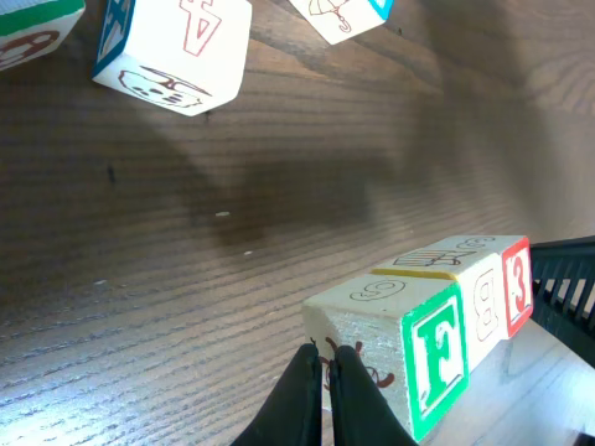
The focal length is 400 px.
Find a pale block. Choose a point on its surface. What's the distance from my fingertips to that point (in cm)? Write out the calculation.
Where the fingertips would meet: pixel (324, 366), depth ≈ 9.5 cm
Pale block: pixel (171, 53), depth ≈ 9.8 cm
Ahead = object depth - fingertip depth = 9.8 - 9.5 = 0.3 cm
Right of the fingertips ≈ -3.7 cm
Down from the fingertips ≈ -7.5 cm
Straight-line distance = sqrt(ahead^2 + right^2 + down^2) = sqrt(0.3^2 + (-3.7)^2 + (-7.5)^2) = 8.4 cm
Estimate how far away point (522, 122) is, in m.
0.340
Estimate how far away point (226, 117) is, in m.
0.143
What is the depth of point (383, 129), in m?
0.207
